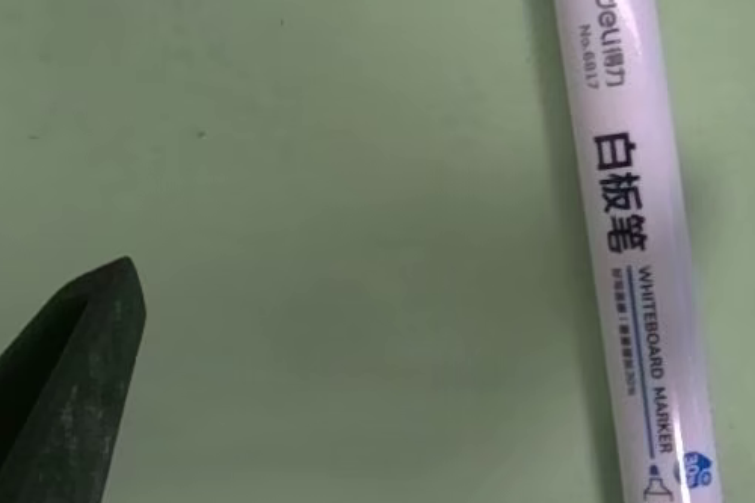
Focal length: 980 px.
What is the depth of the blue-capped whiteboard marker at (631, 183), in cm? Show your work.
Real span ≈ 1.6 cm
Endpoints: (581, 190), (681, 177)
Span in pixels = √((681 - 581)² + (190 - 177)²) = 101 px
Depth = focal length · real span / span in pixels = 980 · 1.6 / 101 = 15.5 cm
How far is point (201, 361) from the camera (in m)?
0.175
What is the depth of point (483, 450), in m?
0.177
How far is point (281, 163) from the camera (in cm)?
16.8
